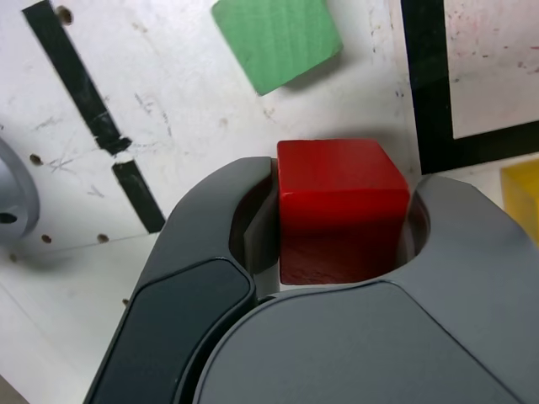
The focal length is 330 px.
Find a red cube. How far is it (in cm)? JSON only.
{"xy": [341, 206], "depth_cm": 9.4}
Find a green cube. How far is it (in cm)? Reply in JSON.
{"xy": [277, 38], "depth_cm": 13.4}
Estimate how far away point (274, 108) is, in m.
0.19
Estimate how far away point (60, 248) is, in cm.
27.0
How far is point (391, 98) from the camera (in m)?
0.17
